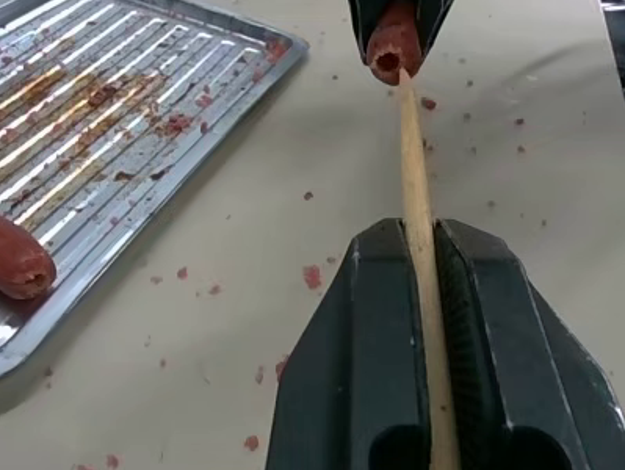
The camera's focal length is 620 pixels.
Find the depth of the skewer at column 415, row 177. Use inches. Around 4.7 in.
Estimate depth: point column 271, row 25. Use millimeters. 344 mm.
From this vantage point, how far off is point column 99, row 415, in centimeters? The camera is 17.2 cm from point column 99, row 415.
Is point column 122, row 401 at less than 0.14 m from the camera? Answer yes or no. no
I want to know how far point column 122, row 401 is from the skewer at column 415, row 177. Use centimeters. Just about 10.7 cm.
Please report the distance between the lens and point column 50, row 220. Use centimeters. 21.3 cm from the camera.
